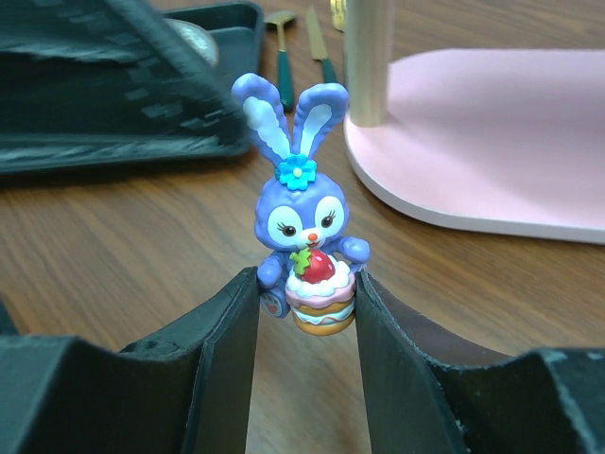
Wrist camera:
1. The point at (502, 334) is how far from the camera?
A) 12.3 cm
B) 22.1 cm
B) 22.1 cm
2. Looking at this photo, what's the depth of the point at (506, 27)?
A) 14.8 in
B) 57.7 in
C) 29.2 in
A) 14.8 in
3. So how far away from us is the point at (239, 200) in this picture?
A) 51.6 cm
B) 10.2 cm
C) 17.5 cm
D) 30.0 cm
D) 30.0 cm
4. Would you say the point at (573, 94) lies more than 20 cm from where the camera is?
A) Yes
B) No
A) Yes
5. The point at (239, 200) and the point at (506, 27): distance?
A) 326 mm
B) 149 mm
A) 326 mm
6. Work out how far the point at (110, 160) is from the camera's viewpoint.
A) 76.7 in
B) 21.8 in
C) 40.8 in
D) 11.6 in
D) 11.6 in
